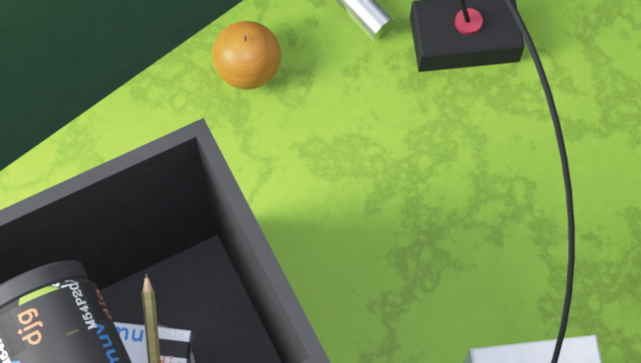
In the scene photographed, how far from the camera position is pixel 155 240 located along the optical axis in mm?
1015

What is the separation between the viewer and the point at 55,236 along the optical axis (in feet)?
2.986

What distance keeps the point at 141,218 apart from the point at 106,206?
0.057m

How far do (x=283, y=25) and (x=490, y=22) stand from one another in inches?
7.55

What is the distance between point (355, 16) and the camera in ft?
3.735

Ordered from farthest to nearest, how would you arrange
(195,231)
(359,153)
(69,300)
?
1. (359,153)
2. (195,231)
3. (69,300)

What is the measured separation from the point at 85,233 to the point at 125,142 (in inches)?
7.59

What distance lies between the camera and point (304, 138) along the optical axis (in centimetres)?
111.4

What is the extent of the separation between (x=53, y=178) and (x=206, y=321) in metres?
0.192

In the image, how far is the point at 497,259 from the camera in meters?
1.074

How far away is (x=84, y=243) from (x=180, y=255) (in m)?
0.136

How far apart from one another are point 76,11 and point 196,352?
513 millimetres

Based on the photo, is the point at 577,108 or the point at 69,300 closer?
the point at 69,300

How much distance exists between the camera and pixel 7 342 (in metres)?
0.827

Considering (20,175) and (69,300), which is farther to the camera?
(20,175)

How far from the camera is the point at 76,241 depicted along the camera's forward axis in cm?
93.8

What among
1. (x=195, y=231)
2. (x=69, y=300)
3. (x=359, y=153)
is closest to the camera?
(x=69, y=300)

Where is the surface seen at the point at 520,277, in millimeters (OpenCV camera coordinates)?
(173, 83, 1068)

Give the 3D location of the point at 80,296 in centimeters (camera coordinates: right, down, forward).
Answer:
(-16.4, 7.8, 84.3)

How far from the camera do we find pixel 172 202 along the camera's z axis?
3.153 ft

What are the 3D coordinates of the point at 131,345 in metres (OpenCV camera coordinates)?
(-0.138, 0.120, 0.905)

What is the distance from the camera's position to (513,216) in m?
1.088
